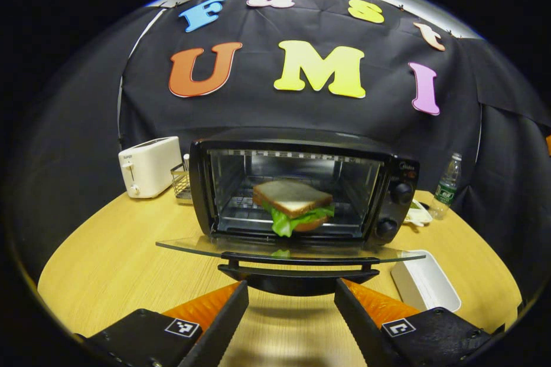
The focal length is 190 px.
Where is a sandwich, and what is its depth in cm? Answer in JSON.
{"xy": [297, 205], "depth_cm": 27.7}
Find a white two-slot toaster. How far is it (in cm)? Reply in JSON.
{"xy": [147, 160], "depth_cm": 36.9}
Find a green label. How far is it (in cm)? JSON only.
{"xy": [444, 193], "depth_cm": 40.3}
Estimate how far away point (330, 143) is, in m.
0.235
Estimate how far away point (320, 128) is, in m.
0.608
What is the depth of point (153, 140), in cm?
47.2
